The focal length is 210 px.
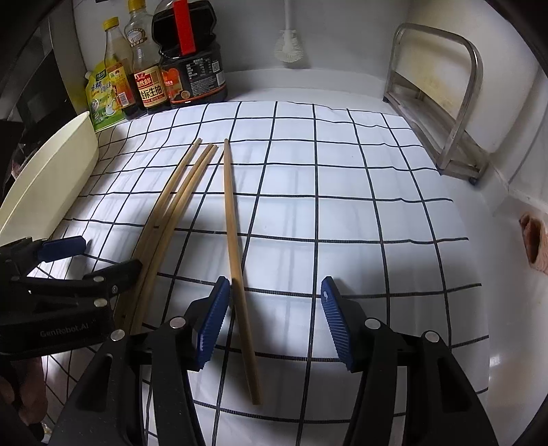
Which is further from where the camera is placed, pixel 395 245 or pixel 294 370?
pixel 395 245

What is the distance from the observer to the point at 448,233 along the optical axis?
0.12 metres

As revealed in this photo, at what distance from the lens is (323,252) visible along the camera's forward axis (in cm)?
13.8

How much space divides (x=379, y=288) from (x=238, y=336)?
0.09 metres

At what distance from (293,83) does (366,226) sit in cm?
31.4

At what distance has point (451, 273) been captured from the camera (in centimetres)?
11.0

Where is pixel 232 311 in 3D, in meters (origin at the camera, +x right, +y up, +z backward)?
(-0.026, -0.047, -0.121)

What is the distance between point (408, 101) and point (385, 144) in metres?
0.19

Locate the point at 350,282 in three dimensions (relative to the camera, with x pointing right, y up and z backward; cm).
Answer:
(4.7, -3.0, -12.4)

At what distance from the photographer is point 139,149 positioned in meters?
0.23

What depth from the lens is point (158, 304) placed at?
0.12m

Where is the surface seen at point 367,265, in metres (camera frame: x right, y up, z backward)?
(0.061, -0.020, -0.128)

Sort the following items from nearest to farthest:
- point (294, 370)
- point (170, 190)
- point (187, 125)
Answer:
point (294, 370)
point (170, 190)
point (187, 125)

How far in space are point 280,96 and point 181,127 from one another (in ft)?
0.55

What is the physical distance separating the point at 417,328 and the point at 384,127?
0.22m

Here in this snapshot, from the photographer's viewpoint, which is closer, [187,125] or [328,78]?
[187,125]

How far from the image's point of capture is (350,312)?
84 mm

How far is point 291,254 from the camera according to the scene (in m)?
0.14

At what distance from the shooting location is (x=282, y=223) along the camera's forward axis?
153mm

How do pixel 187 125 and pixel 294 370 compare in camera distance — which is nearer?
pixel 294 370

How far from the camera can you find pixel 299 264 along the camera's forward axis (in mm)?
135

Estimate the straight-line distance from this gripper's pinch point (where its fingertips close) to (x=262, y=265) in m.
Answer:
0.02

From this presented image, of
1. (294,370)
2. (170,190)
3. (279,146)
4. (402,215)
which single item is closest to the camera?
(294,370)

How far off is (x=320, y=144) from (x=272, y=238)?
0.12m

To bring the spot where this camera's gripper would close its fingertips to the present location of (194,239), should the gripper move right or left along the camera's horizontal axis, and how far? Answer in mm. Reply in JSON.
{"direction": "left", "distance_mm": 61}

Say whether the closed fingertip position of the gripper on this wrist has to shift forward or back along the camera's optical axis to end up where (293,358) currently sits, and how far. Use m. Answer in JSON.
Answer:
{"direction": "back", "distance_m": 0.025}

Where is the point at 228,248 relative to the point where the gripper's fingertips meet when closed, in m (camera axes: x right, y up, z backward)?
(-0.034, 0.027, -0.015)
